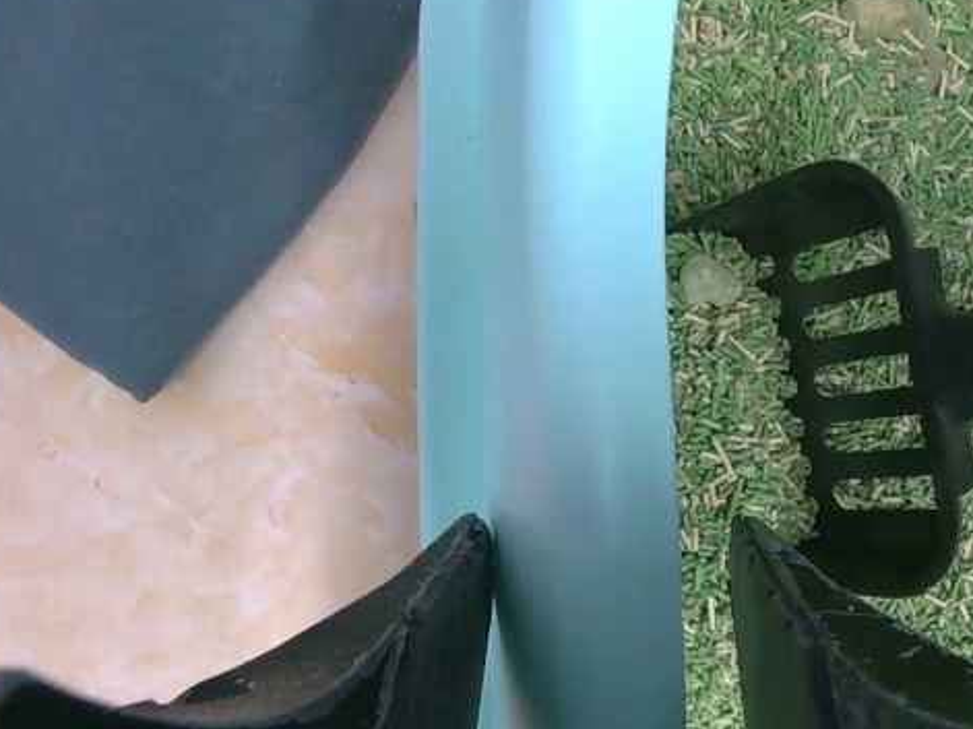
Operator: From the wrist camera view, how far is the litter box at column 546, row 36 from the fingertips, in mm? A rough figure will do.
Robot: 86 millimeters
